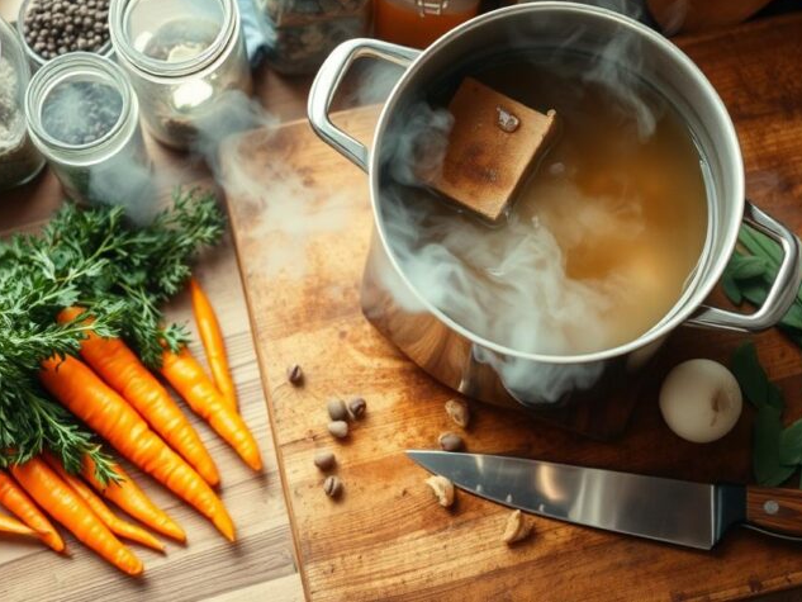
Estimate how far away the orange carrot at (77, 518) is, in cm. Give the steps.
Endpoints: (20, 465), (139, 576)
True span: about 17.2 cm
Span in pixels = sqrt((139 - 20)^2 + (576 - 465)^2) = 163 px
Focal length: about 1030 px
Depth = focal length * true span / span in pixels = 1030 * 17.2 / 163 = 108.7 cm
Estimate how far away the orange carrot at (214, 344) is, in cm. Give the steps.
Endpoints: (194, 277), (232, 409)
True span: about 15.3 cm
Span in pixels = sqrt((232 - 194)^2 + (409 - 277)^2) = 137 px
Depth = focal length * true span / span in pixels = 1030 * 15.3 / 137 = 115.0 cm
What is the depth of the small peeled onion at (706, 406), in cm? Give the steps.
Endpoints: (701, 358), (701, 444)
True span: about 8.6 cm
Span in pixels = 444 - 358 = 86 px
Depth = focal length * true span / span in pixels = 1030 * 8.6 / 86 = 103.0 cm
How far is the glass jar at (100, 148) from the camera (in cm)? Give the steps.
Endpoints: (93, 53), (129, 217)
True span: about 18.2 cm
Span in pixels = sqrt((129 - 93)^2 + (217 - 53)^2) = 168 px
Depth = focal length * true span / span in pixels = 1030 * 18.2 / 168 = 111.6 cm
